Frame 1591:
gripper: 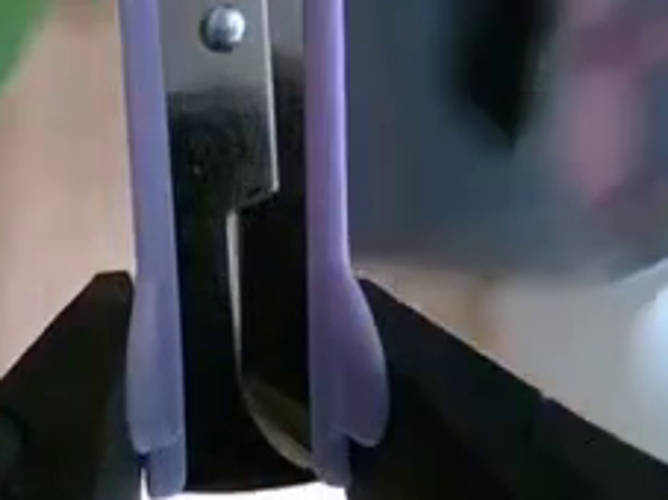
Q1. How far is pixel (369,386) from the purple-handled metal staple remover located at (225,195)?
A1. That's roughly 2.3 cm.

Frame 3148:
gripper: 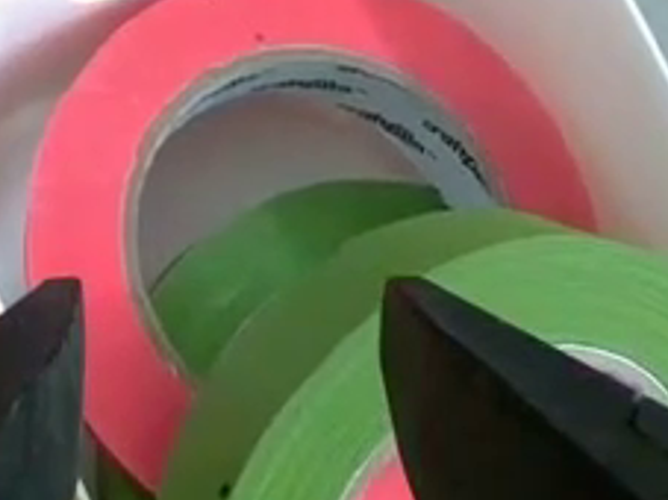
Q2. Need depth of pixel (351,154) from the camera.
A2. The depth is 23.0 cm.

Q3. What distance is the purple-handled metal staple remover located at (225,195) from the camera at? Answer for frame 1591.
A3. Approximately 9.4 cm.

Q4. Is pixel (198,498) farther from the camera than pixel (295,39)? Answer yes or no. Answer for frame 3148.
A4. no

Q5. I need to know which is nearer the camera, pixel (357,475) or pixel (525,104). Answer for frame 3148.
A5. It's pixel (357,475).

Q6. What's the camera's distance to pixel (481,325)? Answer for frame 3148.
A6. The camera is 9.6 cm from pixel (481,325).

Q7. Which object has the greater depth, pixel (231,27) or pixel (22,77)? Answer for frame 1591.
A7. My answer is pixel (22,77).

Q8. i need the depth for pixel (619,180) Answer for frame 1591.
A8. Its depth is about 32.7 cm.

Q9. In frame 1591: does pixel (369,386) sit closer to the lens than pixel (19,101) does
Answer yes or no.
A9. yes

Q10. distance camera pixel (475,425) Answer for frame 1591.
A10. I'd say 7.5 cm.

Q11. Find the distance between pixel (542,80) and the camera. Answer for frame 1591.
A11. 33.2 cm from the camera.

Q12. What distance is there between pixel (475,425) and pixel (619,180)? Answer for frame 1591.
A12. It comes to 26.7 cm.

